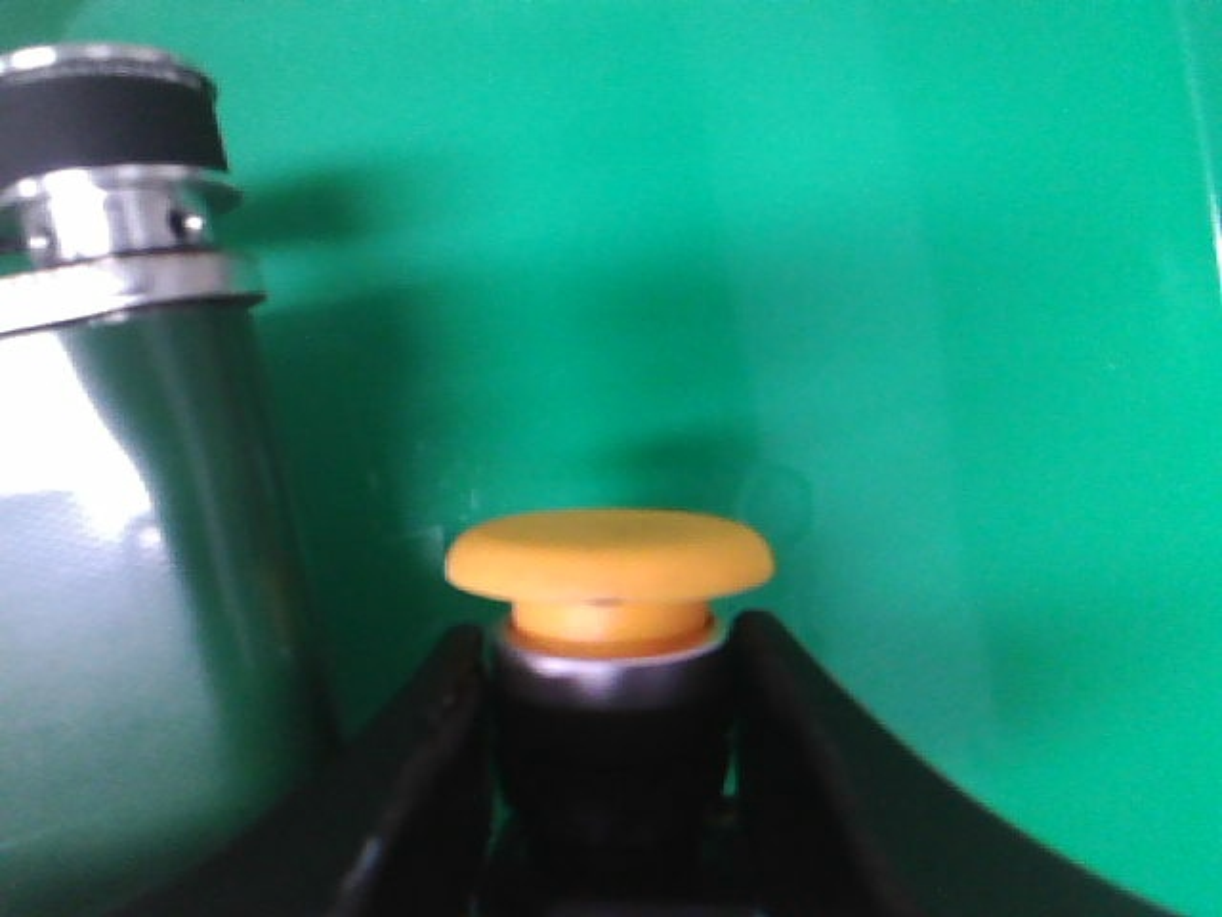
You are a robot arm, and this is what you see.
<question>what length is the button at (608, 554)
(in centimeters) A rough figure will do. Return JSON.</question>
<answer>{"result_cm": 4}</answer>
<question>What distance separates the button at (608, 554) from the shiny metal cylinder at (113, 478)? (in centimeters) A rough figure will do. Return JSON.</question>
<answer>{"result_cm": 5}</answer>
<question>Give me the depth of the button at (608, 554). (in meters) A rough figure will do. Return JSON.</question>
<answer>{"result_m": 0.10}</answer>
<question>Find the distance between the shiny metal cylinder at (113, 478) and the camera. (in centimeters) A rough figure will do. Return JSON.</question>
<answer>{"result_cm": 10}</answer>
